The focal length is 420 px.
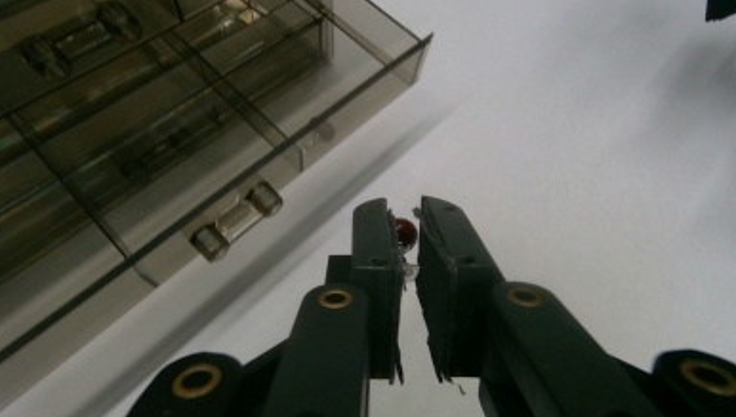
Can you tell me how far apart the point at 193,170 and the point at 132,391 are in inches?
4.12

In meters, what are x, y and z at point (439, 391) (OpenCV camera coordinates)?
(0.030, 0.077, 0.173)

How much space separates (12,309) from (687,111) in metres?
0.37

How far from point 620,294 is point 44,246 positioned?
27.0 cm

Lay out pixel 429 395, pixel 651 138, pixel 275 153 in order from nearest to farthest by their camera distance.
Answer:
pixel 275 153 → pixel 429 395 → pixel 651 138

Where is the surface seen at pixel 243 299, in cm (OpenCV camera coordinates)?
(-5.6, 4.1, 18.4)

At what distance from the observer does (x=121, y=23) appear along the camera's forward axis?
0.13 meters

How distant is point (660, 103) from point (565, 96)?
61 mm

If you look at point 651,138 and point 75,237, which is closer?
point 75,237

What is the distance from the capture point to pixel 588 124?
24.6 centimetres

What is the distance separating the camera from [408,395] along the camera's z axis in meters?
0.17

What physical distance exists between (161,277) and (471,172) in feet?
0.52

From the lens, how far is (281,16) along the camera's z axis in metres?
0.20

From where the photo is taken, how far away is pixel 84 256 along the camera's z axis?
0.19 meters

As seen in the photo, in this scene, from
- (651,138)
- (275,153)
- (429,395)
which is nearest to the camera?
(275,153)

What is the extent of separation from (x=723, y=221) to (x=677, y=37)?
0.470 ft

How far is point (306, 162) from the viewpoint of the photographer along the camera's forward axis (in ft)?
0.56

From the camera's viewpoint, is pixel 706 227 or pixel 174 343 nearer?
pixel 174 343

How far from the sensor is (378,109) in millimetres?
191

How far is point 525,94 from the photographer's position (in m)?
0.25

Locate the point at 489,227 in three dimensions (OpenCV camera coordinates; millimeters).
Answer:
(61, 10, 210)

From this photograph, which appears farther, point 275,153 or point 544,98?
point 544,98

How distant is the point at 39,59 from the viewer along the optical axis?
0.407 ft
